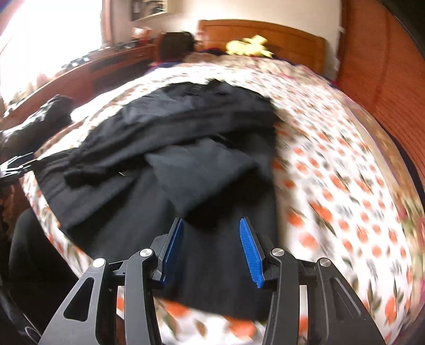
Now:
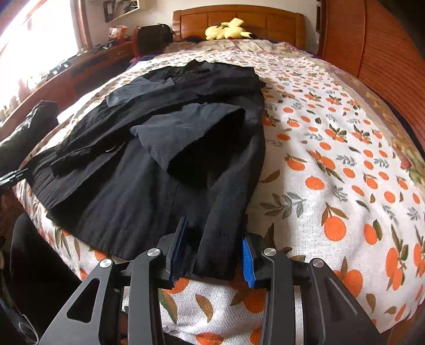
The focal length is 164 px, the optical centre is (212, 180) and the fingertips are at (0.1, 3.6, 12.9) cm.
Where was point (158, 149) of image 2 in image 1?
[173, 191]
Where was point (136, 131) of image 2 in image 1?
[151, 160]
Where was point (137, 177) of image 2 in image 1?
[152, 214]
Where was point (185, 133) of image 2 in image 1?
[200, 180]
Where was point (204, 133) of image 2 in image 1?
[219, 185]
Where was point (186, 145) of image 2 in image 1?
[201, 194]
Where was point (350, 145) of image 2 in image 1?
[351, 194]
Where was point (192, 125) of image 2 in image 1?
[207, 170]
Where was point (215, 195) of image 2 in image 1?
[226, 243]
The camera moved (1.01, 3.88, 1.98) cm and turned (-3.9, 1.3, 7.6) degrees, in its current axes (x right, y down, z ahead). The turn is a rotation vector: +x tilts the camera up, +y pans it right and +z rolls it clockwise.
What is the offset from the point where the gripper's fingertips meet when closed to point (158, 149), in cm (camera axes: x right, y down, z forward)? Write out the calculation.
In image 1: (173, 191)
Lens distortion: too large to triangulate
Depth by eye: about 16.0 cm
Right of the camera: about -5.6 cm
Down from the camera: about -3.2 cm
From the fingertips = (right, down, depth) - fingertips = (-5.6, -3.2, 16.0) - (0.1, 3.6, 12.9) = (-5.7, -6.8, 3.1) cm
Is that point where the fingertips would close? no
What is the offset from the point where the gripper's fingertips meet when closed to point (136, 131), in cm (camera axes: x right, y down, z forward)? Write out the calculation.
In image 1: (151, 160)
Lens distortion: too large to triangulate
Depth by eye: about 20.5 cm
Right of the camera: about -10.7 cm
Down from the camera: about -6.9 cm
From the fingertips = (right, down, depth) - fingertips = (-10.7, -6.9, 20.5) - (0.1, 3.6, 12.9) = (-10.8, -10.5, 7.6) cm
Is that point where the fingertips would close? no
